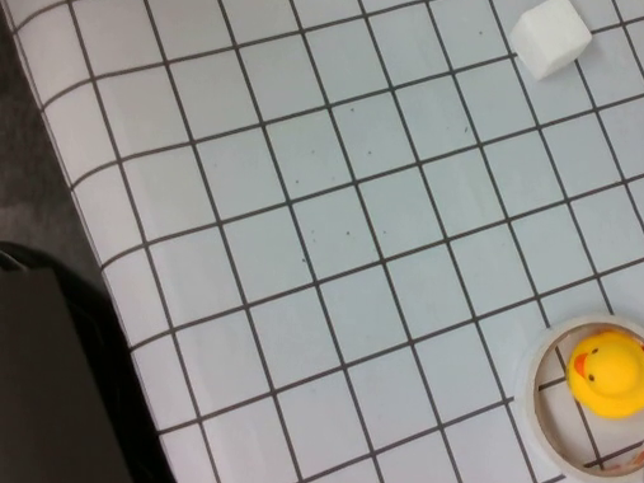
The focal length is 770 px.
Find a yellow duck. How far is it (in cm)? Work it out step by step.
Position in the image: (612, 373)
Edges: (589, 411), (637, 339)
Size in pixels = sqrt((637 - 589)^2 + (411 - 339)^2) = 87 px
Actual size ≈ 4.9 cm
Distance from the camera = focal length * actual size / size in pixels = 770 * 4.9 / 87 = 43.4 cm
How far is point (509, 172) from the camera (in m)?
0.46
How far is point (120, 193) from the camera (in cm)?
42.2
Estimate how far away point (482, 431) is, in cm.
42.6
